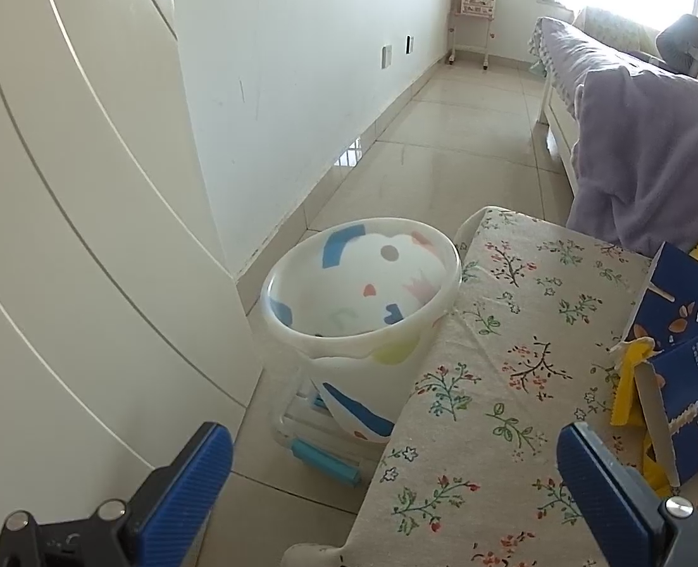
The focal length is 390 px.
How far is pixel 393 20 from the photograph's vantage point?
1.228 meters

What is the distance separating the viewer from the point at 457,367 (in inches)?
10.32

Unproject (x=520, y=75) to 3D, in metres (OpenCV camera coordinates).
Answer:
(1.197, -1.564, 2.370)

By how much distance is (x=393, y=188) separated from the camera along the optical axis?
1.085 metres

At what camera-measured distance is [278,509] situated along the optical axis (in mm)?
472

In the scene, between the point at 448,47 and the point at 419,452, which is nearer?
the point at 419,452

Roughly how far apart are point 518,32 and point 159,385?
3.172 m

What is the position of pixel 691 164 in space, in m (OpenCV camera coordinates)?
(0.371, -0.147, 0.292)

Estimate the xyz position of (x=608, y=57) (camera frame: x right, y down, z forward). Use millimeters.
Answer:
(657, -629, 735)

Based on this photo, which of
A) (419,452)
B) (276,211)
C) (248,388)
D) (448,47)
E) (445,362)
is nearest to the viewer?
(419,452)

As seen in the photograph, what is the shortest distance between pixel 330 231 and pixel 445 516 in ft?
1.011

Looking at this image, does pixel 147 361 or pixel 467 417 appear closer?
pixel 467 417

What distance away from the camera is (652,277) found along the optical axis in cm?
24.1

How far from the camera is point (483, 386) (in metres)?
0.250

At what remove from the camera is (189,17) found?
0.410 meters

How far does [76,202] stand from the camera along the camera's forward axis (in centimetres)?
23.6

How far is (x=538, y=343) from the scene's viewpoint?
274 mm

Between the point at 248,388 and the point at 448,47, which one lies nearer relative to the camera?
the point at 248,388

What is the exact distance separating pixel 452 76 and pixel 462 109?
708 millimetres

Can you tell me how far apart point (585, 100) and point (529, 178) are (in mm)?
844

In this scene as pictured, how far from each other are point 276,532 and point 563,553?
410 millimetres

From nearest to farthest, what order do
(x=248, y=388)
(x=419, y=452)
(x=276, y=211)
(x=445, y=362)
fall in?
(x=419, y=452) < (x=445, y=362) < (x=248, y=388) < (x=276, y=211)

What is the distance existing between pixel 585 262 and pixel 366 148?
1.038 meters
